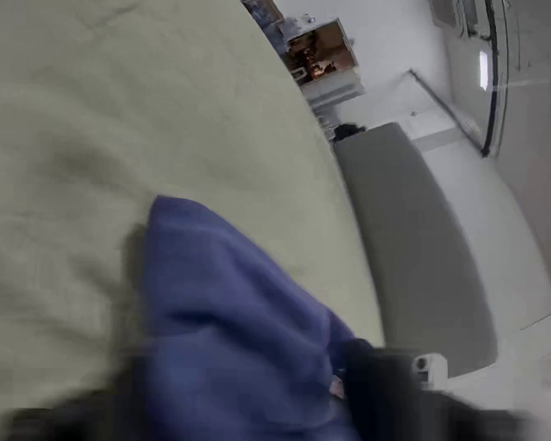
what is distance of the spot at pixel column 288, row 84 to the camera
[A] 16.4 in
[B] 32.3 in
B
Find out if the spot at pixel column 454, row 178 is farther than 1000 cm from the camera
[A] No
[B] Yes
A
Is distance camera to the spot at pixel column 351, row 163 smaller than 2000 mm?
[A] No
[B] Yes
B
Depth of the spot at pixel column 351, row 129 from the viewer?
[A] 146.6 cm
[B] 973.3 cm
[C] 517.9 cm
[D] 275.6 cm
C
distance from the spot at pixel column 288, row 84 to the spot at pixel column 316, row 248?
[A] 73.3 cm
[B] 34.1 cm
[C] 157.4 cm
A
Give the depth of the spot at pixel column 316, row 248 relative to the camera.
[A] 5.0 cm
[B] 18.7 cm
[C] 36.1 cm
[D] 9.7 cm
C
